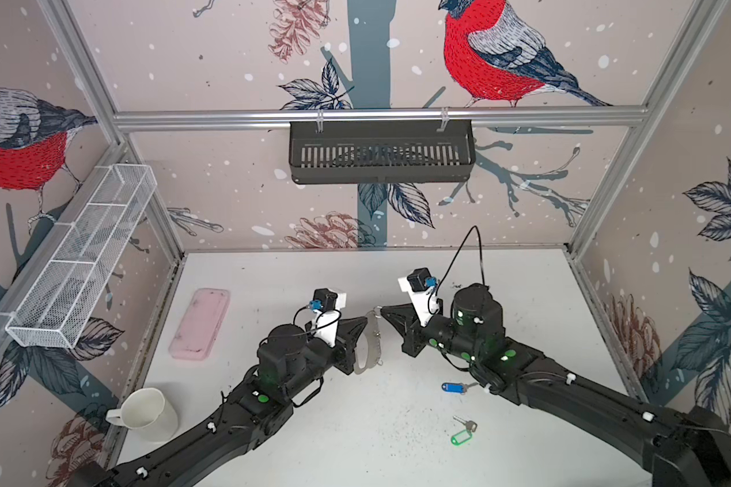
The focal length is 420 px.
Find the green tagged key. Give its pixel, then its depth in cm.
(461, 437), 88.3 cm
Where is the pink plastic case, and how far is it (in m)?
(194, 338), 1.030 m
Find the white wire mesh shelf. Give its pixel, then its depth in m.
(101, 223), 0.879 m
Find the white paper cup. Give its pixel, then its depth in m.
(144, 406), 0.828 m
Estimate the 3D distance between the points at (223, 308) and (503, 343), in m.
0.733
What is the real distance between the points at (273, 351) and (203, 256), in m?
0.780
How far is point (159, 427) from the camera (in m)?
0.807
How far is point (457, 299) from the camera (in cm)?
63.1
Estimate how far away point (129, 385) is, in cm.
103.3
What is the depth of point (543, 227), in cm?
123.4
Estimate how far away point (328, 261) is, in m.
1.270
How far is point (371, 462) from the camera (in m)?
0.854
